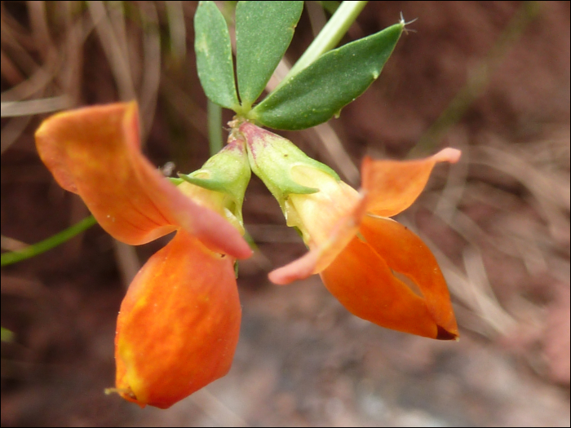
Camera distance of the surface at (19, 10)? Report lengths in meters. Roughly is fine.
0.06 meters
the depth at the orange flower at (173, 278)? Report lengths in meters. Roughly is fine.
0.03 meters
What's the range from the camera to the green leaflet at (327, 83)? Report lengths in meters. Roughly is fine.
0.04 meters
